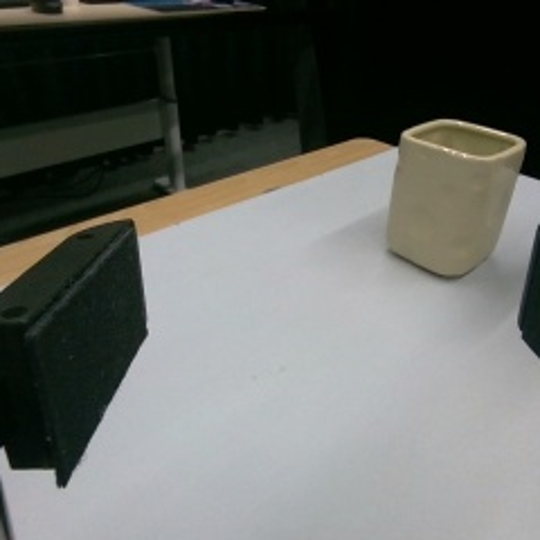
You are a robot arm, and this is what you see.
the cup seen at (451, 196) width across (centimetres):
9.4
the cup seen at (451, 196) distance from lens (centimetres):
36.9
